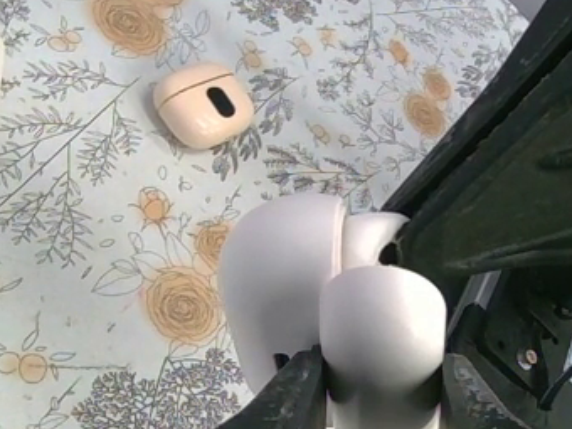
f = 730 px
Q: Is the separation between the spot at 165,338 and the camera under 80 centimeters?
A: Yes
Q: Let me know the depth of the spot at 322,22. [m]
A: 0.528 meters
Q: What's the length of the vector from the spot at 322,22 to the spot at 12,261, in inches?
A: 11.3 inches
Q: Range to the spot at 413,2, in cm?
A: 60.2 centimeters
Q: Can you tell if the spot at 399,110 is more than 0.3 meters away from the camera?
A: Yes
